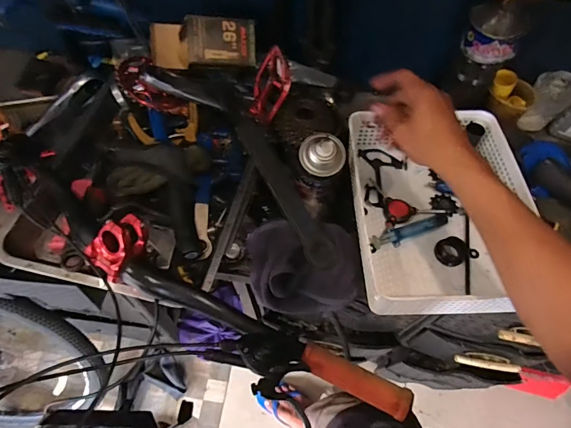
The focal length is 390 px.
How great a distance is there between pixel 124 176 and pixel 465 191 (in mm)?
461

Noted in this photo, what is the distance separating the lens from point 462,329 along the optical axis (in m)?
0.746

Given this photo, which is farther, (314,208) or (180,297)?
(314,208)

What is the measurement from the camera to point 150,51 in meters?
0.675

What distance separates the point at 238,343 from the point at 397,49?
550mm

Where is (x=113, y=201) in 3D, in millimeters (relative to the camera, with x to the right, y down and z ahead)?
(-249, -18, 568)

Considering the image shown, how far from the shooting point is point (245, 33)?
649 mm

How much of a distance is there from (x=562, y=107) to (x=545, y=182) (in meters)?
0.146

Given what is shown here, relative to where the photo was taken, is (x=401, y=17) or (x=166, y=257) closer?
(x=166, y=257)

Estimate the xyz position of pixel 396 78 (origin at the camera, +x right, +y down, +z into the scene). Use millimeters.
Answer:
(131, -160, 453)

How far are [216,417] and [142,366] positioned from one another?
0.312 m

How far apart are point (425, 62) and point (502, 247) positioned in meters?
0.399

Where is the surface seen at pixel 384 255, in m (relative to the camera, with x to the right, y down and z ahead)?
(0.152, 0.064, 0.587)

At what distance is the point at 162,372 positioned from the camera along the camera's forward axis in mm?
1341

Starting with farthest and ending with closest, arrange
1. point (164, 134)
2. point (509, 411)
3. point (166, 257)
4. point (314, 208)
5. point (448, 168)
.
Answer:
1. point (509, 411)
2. point (314, 208)
3. point (164, 134)
4. point (166, 257)
5. point (448, 168)

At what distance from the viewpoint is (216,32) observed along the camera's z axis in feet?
2.093

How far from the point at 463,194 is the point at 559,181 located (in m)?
0.381

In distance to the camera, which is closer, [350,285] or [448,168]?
[448,168]

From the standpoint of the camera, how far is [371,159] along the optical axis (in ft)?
2.263

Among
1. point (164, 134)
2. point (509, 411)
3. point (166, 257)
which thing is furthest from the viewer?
point (509, 411)

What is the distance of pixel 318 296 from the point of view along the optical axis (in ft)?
1.866

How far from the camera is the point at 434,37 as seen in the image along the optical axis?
61.7 cm

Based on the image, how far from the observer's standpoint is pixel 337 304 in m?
0.567
